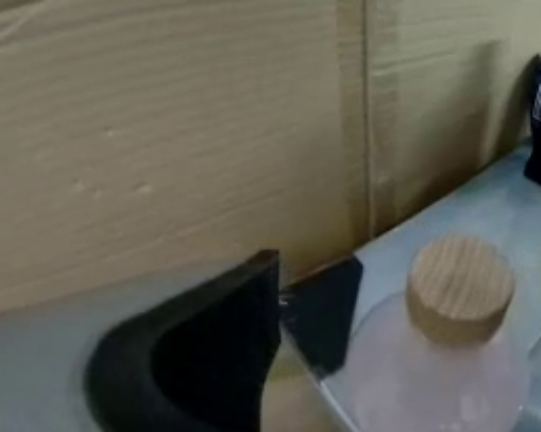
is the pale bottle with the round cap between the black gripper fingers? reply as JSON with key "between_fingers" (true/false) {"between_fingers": false}
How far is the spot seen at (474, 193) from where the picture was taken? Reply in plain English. 229 mm.
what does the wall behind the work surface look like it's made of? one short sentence It looks like brown cardboard.
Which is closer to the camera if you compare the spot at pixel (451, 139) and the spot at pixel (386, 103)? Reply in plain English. The spot at pixel (386, 103) is nearer the lens.
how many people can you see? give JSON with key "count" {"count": 0}
